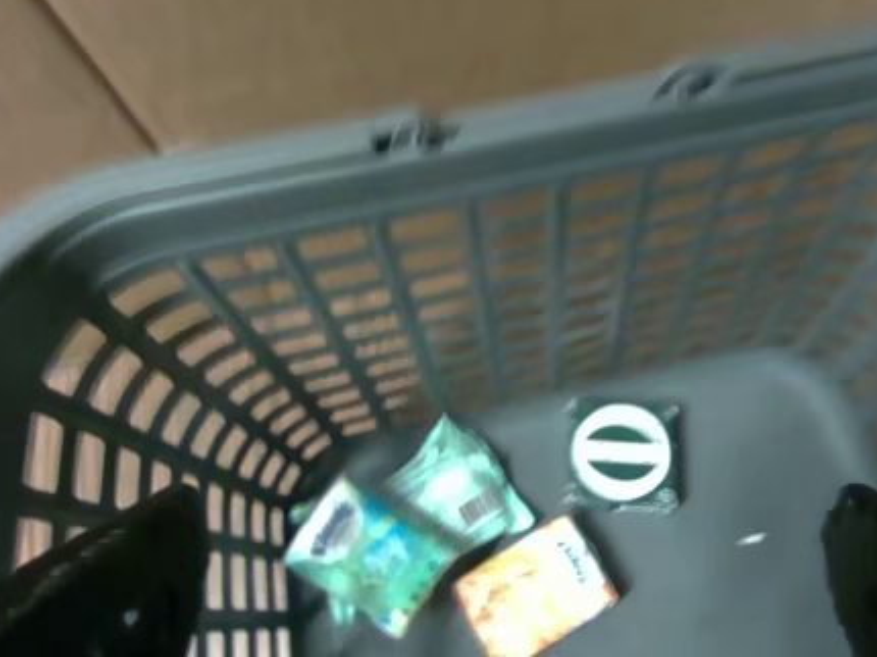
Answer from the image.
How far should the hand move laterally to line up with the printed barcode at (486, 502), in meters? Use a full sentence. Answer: Lining my fingers up with the printed barcode at (486, 502) takes a sideways move of 0.014m left.
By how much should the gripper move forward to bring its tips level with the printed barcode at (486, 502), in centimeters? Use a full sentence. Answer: Along where the gripper points, the separation between its tips and the printed barcode at (486, 502) is 22.1cm.
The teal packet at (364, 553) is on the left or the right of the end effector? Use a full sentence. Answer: To line up with the teal packet at (364, 553), the gripper must shift left.
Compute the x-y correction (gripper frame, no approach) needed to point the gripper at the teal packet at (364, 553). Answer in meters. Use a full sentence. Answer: To line the gripper up with the teal packet at (364, 553) in its own frame, it should move 0.076m left and 0.200m down.
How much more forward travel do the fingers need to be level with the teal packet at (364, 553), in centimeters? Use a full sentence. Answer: The approach depth from the fingertips to the teal packet at (364, 553) is about 17.6cm.
